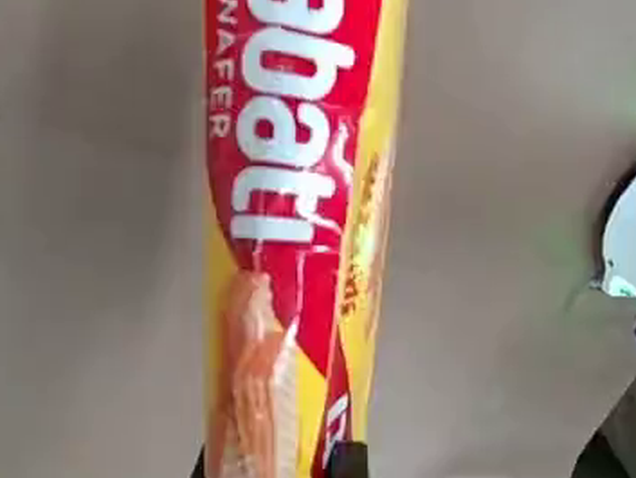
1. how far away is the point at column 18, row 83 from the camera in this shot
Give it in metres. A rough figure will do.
0.36
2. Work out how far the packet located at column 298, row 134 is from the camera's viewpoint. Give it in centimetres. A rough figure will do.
10
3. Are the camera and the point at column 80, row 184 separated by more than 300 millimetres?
Yep.
